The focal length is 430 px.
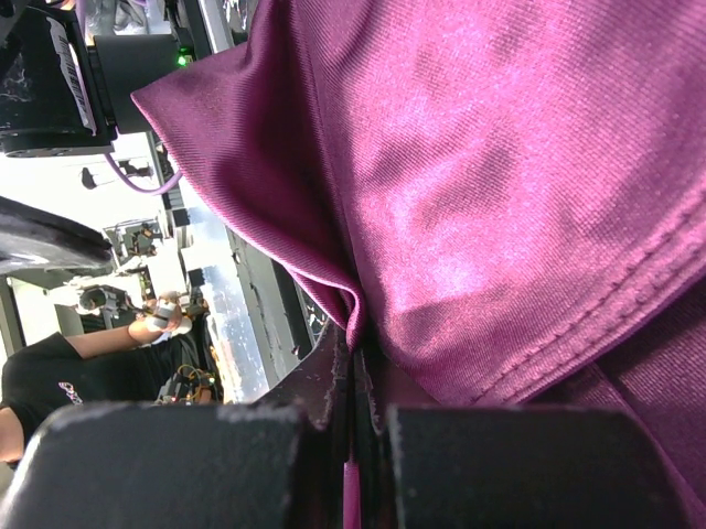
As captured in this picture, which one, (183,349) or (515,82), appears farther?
(183,349)

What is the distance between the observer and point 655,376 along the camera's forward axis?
6.8 cm

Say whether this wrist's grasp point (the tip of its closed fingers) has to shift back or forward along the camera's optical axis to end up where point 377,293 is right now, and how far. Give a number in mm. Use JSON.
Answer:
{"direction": "back", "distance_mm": 34}

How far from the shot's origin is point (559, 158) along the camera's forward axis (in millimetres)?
71

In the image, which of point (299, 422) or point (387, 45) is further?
point (387, 45)

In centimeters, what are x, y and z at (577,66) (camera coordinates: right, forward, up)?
(3.3, 6.5, 3.1)

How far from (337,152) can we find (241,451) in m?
0.10

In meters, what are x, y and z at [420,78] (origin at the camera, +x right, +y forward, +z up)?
(0.013, 0.090, 0.040)

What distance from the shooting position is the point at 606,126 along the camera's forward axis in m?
0.06

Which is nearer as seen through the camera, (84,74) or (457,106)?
(457,106)

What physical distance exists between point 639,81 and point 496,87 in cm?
2.4

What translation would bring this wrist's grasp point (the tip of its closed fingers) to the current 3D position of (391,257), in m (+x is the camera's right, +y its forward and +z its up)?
(0.010, -0.040, 0.022)

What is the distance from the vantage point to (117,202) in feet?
8.90

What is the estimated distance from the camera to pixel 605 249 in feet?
0.22

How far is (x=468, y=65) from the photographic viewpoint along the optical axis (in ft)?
0.27

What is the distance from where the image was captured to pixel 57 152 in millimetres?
262

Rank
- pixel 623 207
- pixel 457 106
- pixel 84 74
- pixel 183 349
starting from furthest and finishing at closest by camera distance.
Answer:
1. pixel 183 349
2. pixel 84 74
3. pixel 457 106
4. pixel 623 207

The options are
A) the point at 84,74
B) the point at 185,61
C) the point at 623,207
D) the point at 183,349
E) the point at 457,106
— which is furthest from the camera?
the point at 183,349

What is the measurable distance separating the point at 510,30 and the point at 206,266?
612mm

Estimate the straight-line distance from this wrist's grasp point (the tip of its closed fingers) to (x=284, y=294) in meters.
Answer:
0.13

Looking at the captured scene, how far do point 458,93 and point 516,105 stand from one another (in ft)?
0.04

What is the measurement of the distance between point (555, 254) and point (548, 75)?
2.9 centimetres

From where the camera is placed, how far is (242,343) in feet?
1.59

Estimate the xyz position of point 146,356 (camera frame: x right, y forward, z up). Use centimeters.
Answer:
(-51.8, 105.2, -21.4)

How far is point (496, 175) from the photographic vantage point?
0.08 metres

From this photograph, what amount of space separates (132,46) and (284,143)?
0.23 metres

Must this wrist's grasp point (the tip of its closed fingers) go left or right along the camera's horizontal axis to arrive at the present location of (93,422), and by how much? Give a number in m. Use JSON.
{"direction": "left", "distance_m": 0.019}
